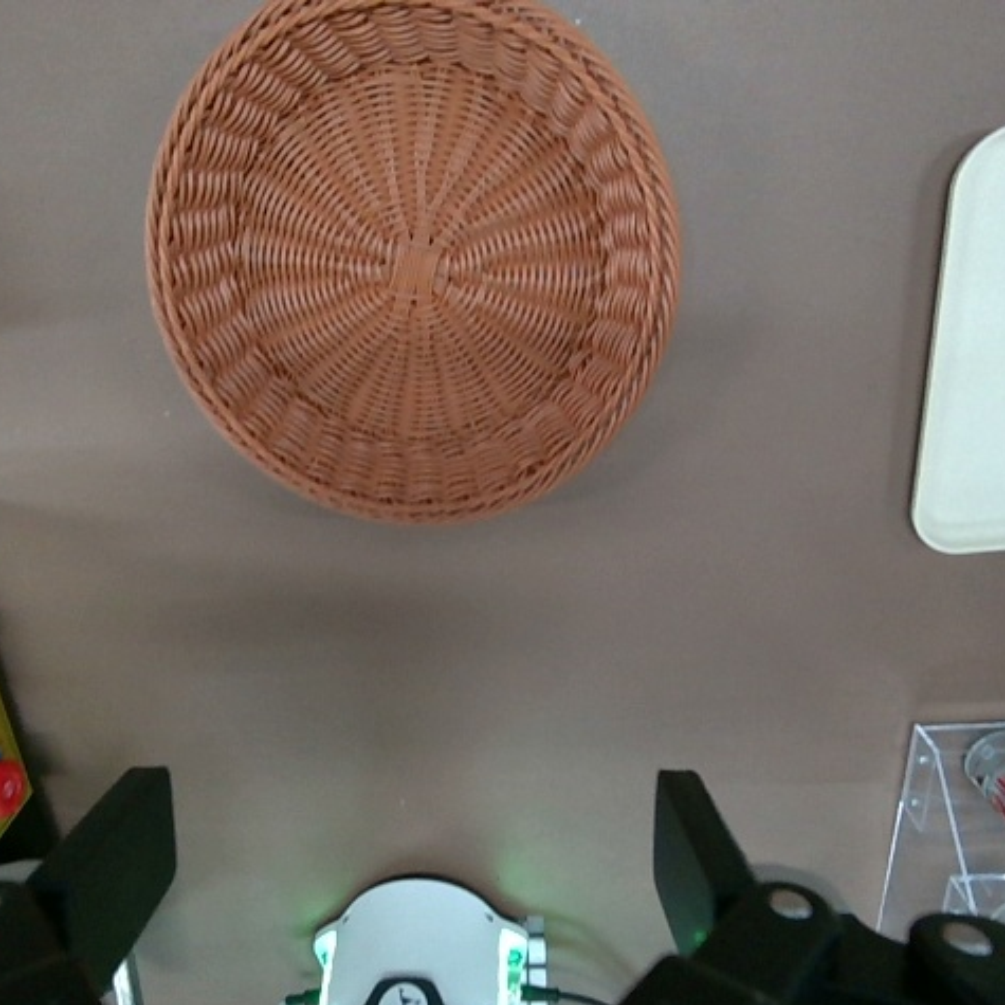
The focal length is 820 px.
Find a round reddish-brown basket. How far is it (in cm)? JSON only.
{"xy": [413, 212], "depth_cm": 47.3}
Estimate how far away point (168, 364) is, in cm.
52.6
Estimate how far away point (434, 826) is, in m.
0.67
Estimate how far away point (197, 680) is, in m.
0.62
